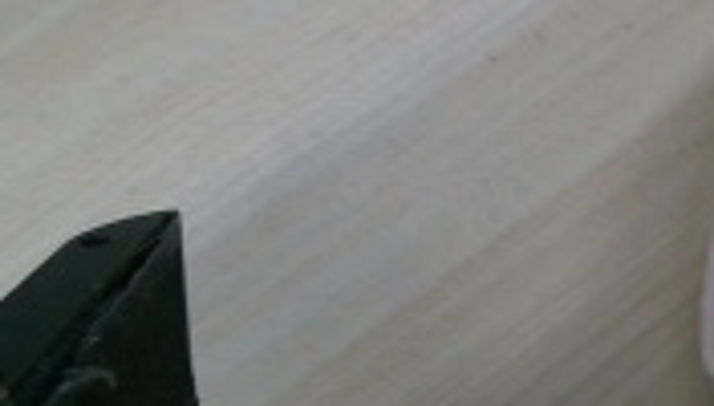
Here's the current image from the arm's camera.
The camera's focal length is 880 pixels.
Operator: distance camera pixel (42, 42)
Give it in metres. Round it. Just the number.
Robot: 0.17
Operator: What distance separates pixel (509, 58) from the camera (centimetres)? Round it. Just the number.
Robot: 16
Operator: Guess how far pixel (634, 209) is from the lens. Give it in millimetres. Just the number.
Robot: 146
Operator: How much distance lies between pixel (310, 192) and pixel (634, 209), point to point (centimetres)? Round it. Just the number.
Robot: 6
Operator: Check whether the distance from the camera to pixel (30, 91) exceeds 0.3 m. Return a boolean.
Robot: False
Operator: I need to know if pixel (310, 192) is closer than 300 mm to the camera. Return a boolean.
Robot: True
